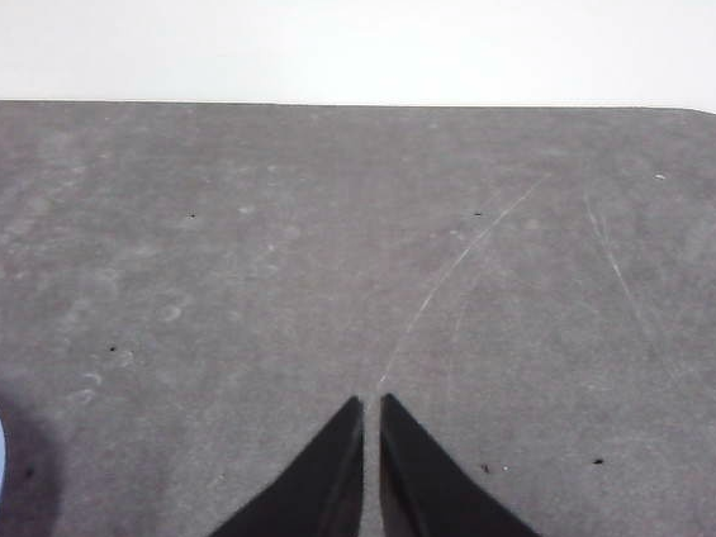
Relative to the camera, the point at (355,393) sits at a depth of 29.1 centimetres.
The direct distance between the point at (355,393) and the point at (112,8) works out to 54.3 centimetres.
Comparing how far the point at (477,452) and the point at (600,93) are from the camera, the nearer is the point at (477,452).
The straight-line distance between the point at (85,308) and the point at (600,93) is 61.8 centimetres.
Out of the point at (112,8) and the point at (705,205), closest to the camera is the point at (705,205).
